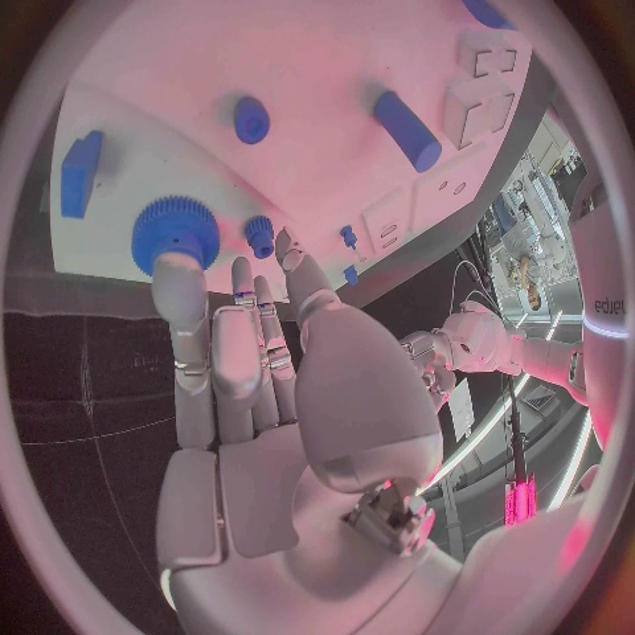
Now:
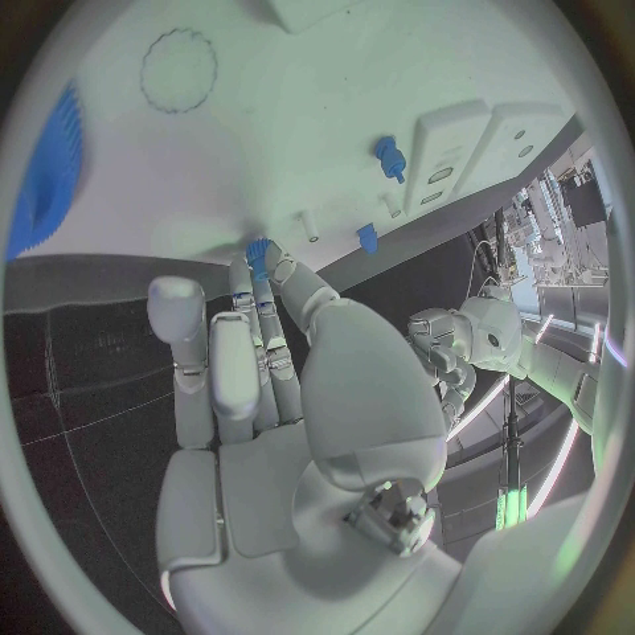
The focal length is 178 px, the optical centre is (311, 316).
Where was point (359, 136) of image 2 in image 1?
[329, 231]
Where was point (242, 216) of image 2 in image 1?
[273, 273]
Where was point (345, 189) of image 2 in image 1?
[328, 253]
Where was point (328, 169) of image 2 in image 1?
[316, 247]
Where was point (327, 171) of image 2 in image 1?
[315, 247]
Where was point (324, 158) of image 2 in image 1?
[313, 243]
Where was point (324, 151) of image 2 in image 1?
[313, 240]
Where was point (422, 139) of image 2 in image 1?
[365, 221]
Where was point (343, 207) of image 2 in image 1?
[328, 261]
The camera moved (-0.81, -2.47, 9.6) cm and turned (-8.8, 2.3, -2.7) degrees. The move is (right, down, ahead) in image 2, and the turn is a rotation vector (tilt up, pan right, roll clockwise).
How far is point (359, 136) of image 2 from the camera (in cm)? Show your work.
Same point in image 1: (329, 231)
Lens distortion: too large to triangulate
Depth by eye ~ 7.2 cm
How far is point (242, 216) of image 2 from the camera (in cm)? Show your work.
Same point in image 1: (273, 273)
Lens distortion: too large to triangulate
Depth by eye ~ 9.8 cm
